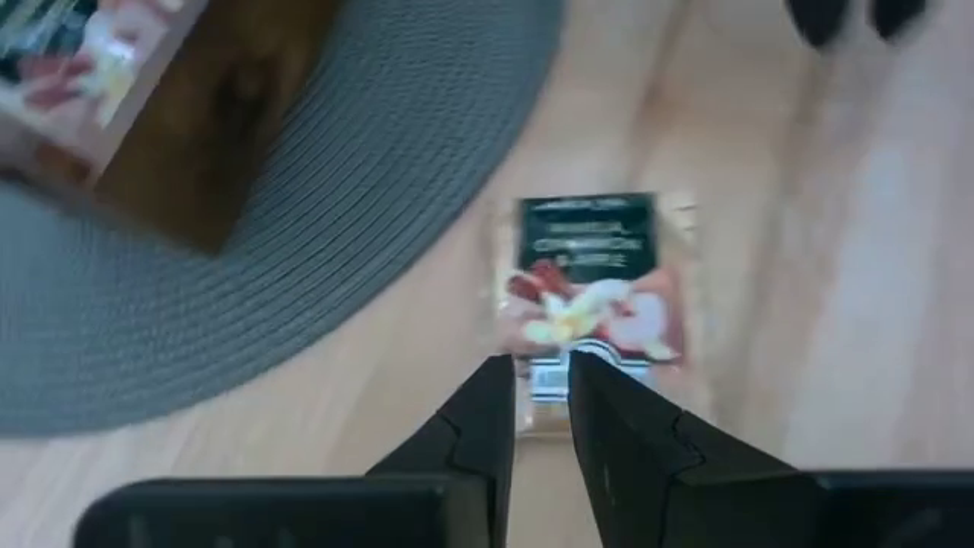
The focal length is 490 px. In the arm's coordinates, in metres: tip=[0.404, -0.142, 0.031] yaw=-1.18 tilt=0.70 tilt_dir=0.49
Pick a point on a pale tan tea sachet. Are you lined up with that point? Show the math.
Pale tan tea sachet: at (595, 291)
Going straight down, the gripper lands at: (537, 387)
Gap right in the picture ≈ 0.019 m
Gap up in the picture ≈ 0.028 m
Picture right, in the arm's axes = (cos(yaw), sin(yaw)) = (cos(-1.18), sin(-1.18)) = (0.381, -0.925)
Picture up, in the arm's axes = (-sin(yaw), cos(yaw)) = (0.925, 0.381)
Move = gap right × picture right + gap up × picture up = 0.019 × (0.381, -0.925) + 0.028 × (0.925, 0.381) = (0.033, -0.007) m
Goal = tip + move = (0.404, -0.142) + (0.033, -0.007) = (0.437, -0.149) m
Distance to move = √(0.033² + (-0.007)²) = 0.034 m
Lined up (within 0.02 m)? 0.034 ≥ 0.02, so no
